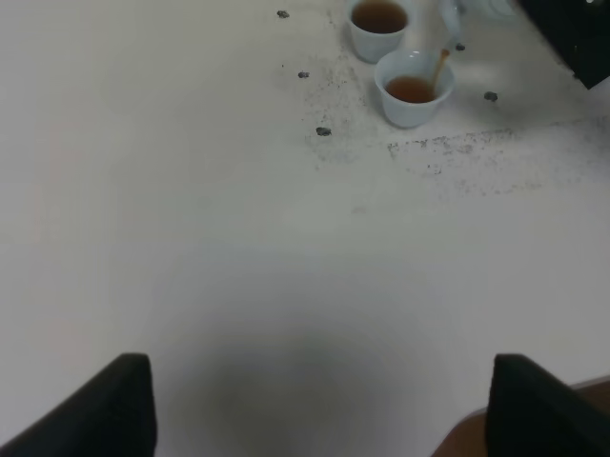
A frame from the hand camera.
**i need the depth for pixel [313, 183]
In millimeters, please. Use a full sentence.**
The z-distance from the camera to pixel [313, 183] is 394 mm.

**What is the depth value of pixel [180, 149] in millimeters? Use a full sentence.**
Pixel [180, 149] lies at roughly 410 mm from the camera.

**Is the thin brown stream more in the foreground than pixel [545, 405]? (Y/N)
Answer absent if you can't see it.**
N

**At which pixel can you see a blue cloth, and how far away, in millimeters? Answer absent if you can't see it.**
absent

